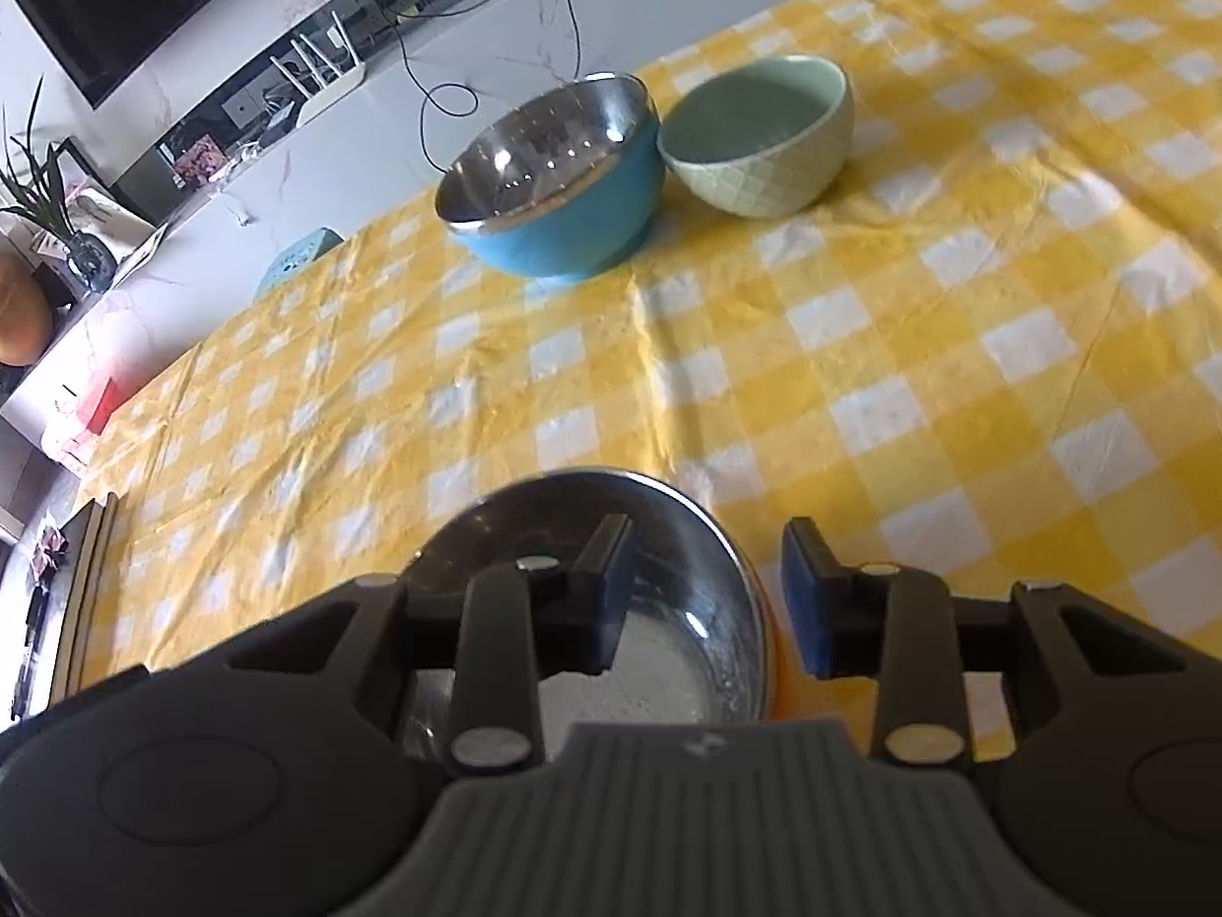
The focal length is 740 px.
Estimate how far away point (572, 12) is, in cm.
133.4
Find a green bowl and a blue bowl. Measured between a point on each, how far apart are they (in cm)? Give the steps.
Green bowl: pixel (751, 118), depth ≈ 35.9 cm
Blue bowl: pixel (576, 140), depth ≈ 37.8 cm
Gap in the image plane ≈ 9.2 cm
Depth gap = 37.8 − 35.9 = 1.9 cm
Distance = √(gap in the image plane² + depth gap²) = √(9.2² + 1.9²) = 9.4 cm
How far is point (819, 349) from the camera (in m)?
0.28
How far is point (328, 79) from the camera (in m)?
1.43
